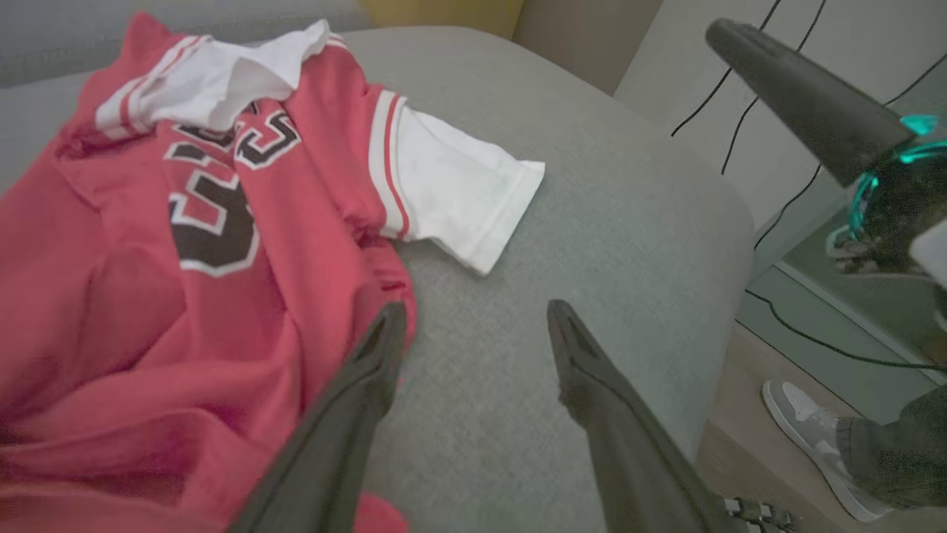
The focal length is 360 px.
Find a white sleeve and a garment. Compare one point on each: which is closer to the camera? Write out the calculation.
White sleeve: pixel (468, 187), depth ≈ 23.0 cm
Garment: pixel (202, 269), depth ≈ 11.5 cm
Compare the depths: 11.5 < 23.0
Closer: garment
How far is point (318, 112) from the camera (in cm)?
19.8
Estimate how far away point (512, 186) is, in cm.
24.6
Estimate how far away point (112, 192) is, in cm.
14.1
